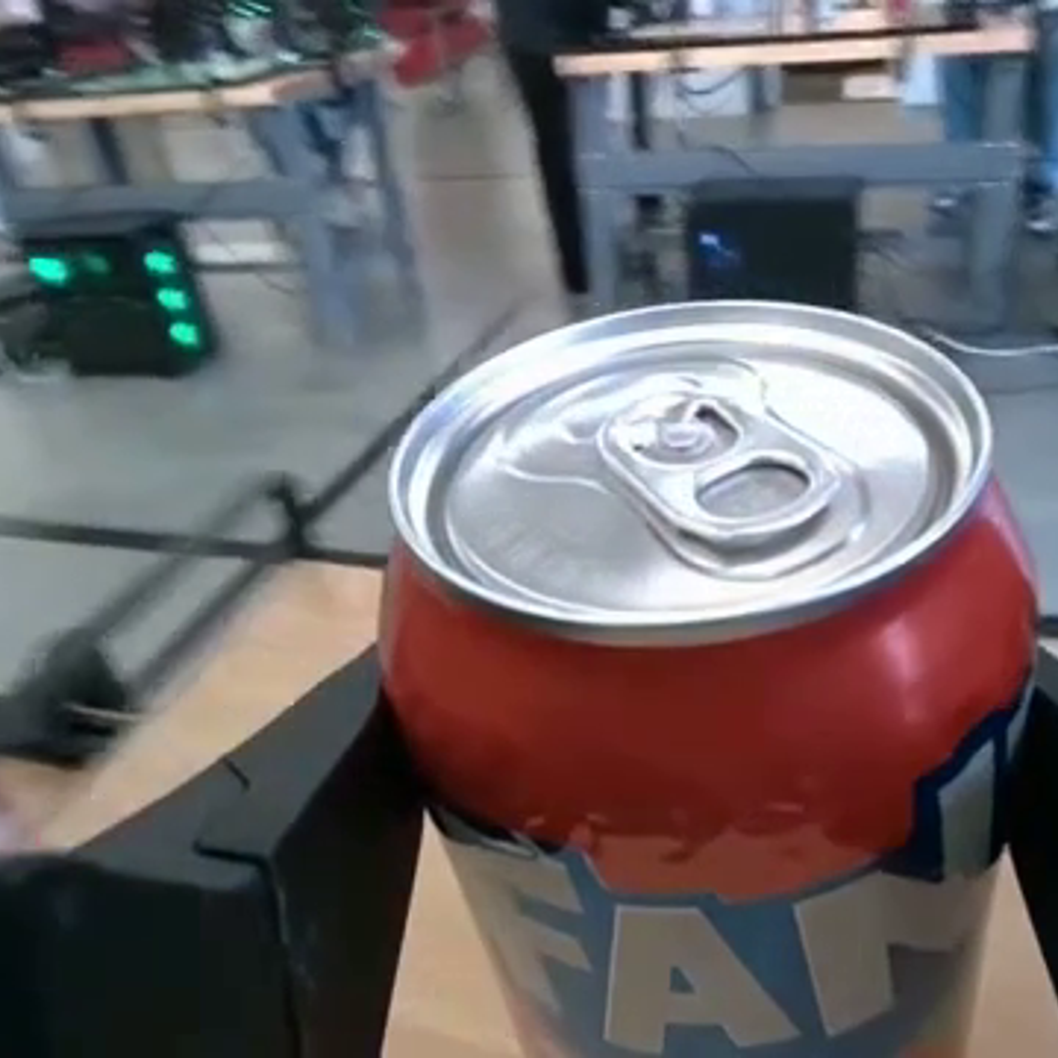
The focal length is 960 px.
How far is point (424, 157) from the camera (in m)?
4.98
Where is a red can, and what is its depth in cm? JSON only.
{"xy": [706, 692], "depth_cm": 7.3}
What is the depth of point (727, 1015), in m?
0.09
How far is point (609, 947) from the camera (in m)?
0.09
